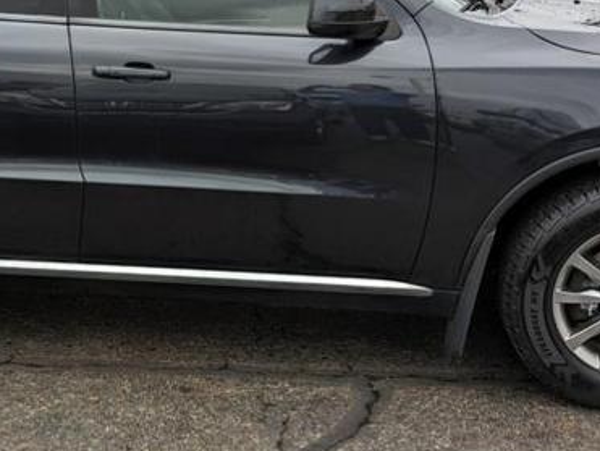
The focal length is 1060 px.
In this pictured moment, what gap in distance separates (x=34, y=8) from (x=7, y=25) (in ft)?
0.35

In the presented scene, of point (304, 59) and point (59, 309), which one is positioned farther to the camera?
point (59, 309)

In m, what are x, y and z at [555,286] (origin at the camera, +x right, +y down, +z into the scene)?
(0.81, 0.19, 3.59)

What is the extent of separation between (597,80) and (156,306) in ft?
6.42

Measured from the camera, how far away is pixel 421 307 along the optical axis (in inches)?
143

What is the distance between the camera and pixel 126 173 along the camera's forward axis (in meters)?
3.47

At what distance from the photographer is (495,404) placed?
3.73 meters

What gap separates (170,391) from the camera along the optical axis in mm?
3708

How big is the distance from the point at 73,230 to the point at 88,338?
0.68 m

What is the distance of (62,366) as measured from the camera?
152 inches

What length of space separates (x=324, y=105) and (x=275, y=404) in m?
1.02

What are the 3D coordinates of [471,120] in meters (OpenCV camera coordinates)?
(0.53, -0.33, 3.42)

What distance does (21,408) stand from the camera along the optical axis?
3547mm

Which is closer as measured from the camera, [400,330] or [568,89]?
[568,89]

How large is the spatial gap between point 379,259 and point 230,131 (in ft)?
2.12

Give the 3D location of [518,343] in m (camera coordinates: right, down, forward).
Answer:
(0.71, 0.38, 3.68)

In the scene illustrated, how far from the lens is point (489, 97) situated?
3.41 m

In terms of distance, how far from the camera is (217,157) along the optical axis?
11.3 ft

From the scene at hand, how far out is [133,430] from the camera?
135 inches

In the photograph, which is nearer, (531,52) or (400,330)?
(531,52)

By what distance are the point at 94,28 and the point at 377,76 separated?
0.94 metres
